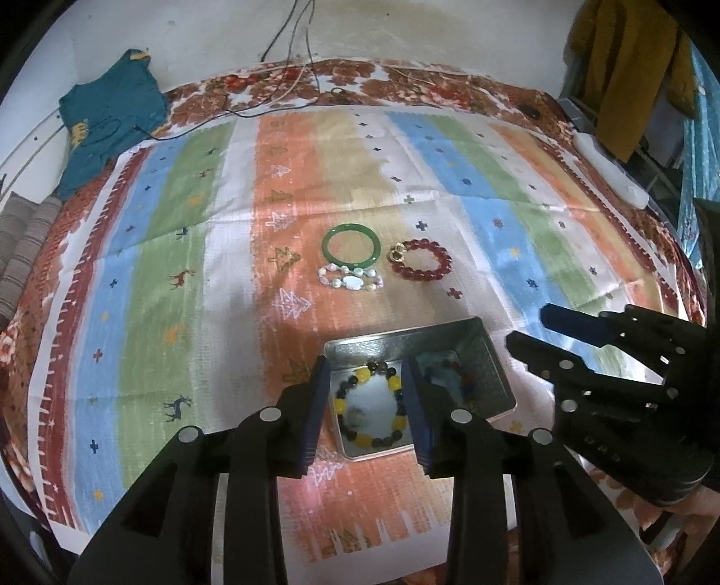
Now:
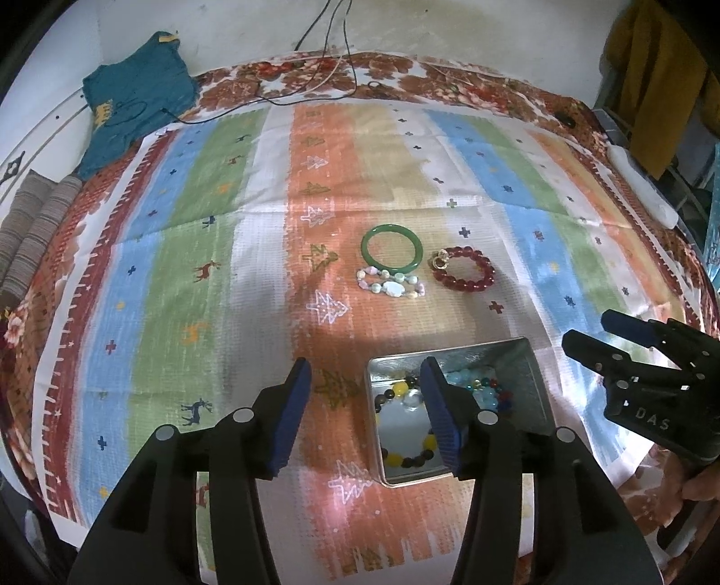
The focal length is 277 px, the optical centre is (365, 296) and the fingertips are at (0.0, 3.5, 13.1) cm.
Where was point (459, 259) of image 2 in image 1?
[416, 251]
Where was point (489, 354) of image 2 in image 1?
[448, 336]
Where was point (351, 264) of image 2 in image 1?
[313, 263]
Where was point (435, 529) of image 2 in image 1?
[408, 508]
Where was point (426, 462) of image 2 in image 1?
[395, 443]
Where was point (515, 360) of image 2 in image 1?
[472, 340]
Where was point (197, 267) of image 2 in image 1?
[173, 276]
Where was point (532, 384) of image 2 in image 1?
[489, 361]
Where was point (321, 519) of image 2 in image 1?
[295, 500]
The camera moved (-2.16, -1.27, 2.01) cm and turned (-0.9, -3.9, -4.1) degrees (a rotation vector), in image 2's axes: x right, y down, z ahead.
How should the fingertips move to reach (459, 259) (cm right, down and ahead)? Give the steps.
Same point in image 1: (416, 251)
Lens distortion: too large to triangulate
Depth ≈ 32.5 cm
Right of the camera ≈ 11.6 cm
Down from the camera ≈ -4.6 cm
Offset = (right, down, depth) - fingertips = (11.6, -4.6, 32.5) - (0.0, 3.5, 13.1) = (11.6, -8.1, 19.4) cm
Would the fingertips close on that exact spot? no
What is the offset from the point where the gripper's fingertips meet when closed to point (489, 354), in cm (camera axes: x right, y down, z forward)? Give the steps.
Same point in image 1: (448, 336)
Lens distortion: too large to triangulate
Depth ≈ 21.6 cm
Right of the camera ≈ 10.6 cm
Down from the camera ≈ 4.9 cm
Offset = (right, down, depth) - fingertips = (10.6, 4.9, 21.6) - (0.0, 3.5, 13.1) = (10.6, 1.4, 8.5) cm
Would the fingertips close on that exact spot? no
